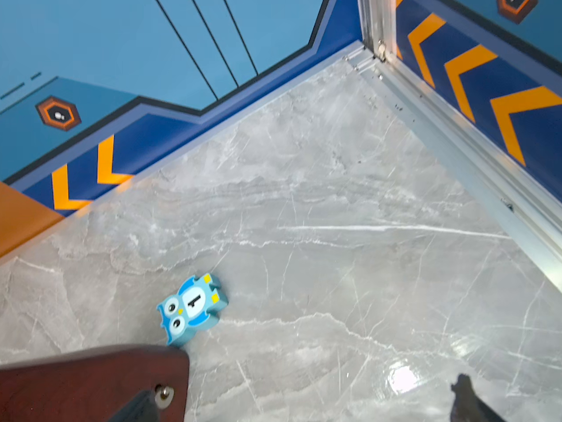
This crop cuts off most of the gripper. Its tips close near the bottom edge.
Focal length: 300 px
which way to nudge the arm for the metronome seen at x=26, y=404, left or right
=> left
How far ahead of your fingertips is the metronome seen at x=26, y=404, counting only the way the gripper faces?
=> 50 millimetres
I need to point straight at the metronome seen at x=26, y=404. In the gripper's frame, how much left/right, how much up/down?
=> 162 millimetres to the left / 71 millimetres down
